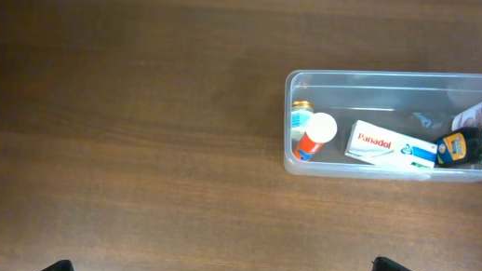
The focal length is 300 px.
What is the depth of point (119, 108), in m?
0.51
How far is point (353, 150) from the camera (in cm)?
44.7
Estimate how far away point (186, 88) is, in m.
0.52
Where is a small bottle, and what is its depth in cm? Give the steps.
Position in the image: (321, 127)
Edges: (306, 129), (322, 145)
Size in the image = sqrt((322 - 306)**2 + (145 - 129)**2) = 23 px
True size ~ 2.7 cm
Depth = focal length * true size / size in the image = 300 * 2.7 / 23 = 35.2 cm
